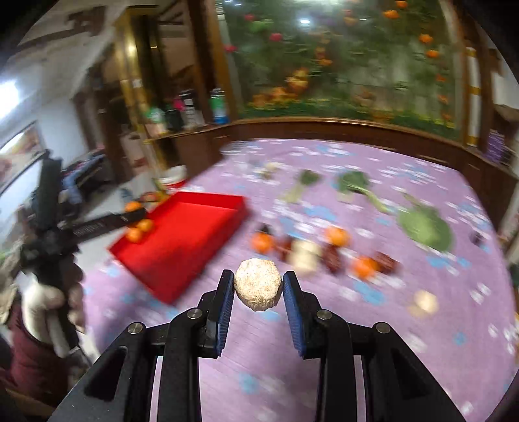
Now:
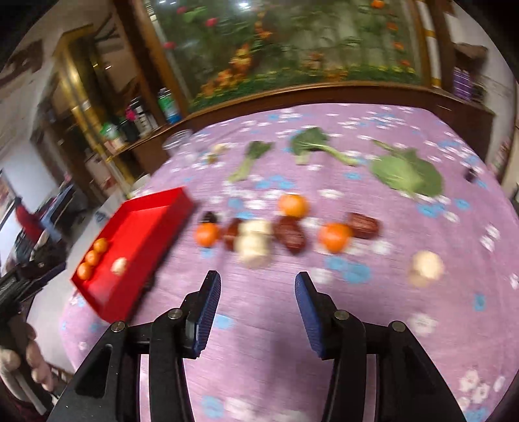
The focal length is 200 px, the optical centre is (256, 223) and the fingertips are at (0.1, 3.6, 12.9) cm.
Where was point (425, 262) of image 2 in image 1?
[424, 299]
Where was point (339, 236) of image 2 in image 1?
[366, 267]
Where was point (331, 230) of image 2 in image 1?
[362, 262]
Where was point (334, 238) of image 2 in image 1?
[363, 268]
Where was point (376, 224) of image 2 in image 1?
[395, 264]
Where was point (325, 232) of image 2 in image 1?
[357, 262]
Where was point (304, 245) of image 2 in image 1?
[341, 269]
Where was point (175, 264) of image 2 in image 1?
[228, 261]
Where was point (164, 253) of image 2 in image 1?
[217, 249]
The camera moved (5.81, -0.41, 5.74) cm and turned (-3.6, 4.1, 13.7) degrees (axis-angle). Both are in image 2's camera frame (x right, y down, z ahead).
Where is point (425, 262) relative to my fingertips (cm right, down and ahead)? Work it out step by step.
Match in image 1: (424, 299)
Lens distortion: too large to triangulate
Depth by eye ≈ 13.5 cm
Right of the camera ≈ 15.9 cm
Down from the camera ≈ 3.6 cm
Offset = (right, down, depth) - fingertips = (15.9, 3.6, 13.5) - (0.1, 3.6, 12.9) = (15.8, 0.0, 0.6) cm
Between the fingers? no
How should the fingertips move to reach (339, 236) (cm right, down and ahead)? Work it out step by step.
Match in image 1: (366, 267)
Lens distortion: too large to triangulate
Depth by eye ≈ 19.0 cm
Right of the camera ≈ 8.4 cm
Down from the camera ≈ 1.3 cm
Offset = (right, down, depth) - fingertips = (8.4, 1.3, 19.0) - (0.1, 3.6, 12.9) = (8.3, -2.3, 6.1) cm
Between the fingers? no
